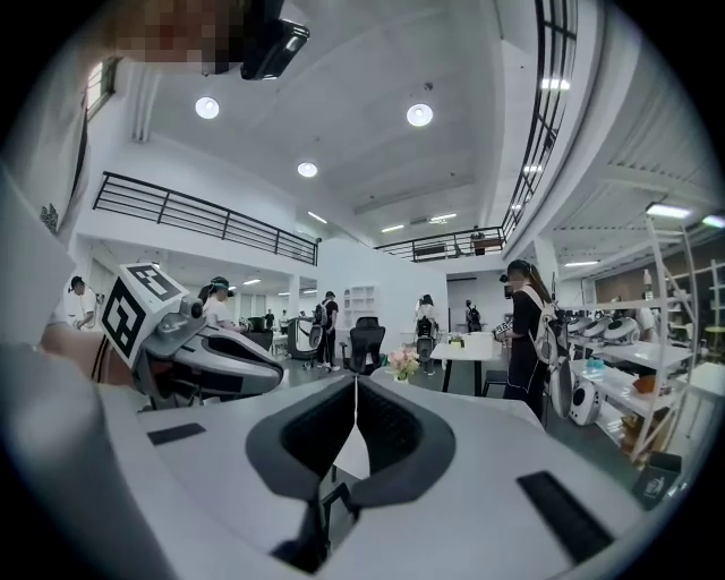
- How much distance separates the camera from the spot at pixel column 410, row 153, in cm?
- ~382.7 cm
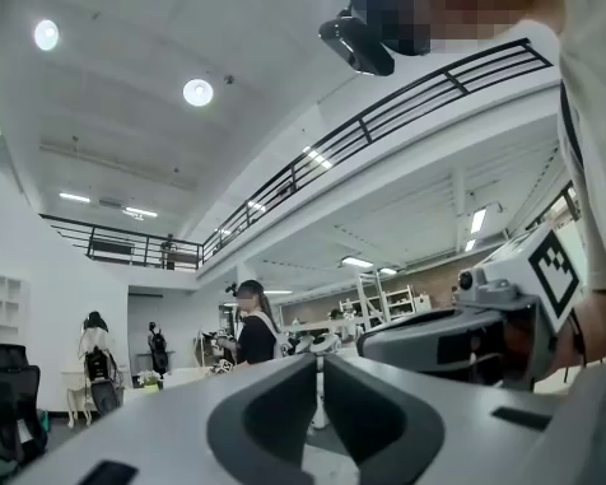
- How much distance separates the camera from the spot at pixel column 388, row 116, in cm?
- ~216.4 cm
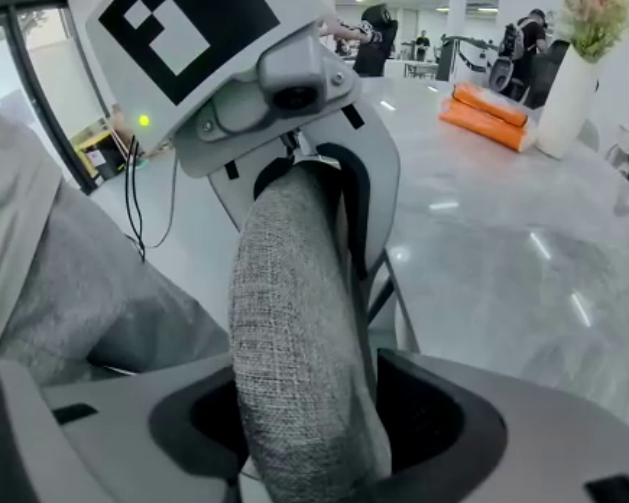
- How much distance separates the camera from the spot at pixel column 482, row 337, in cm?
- ~11.5 cm
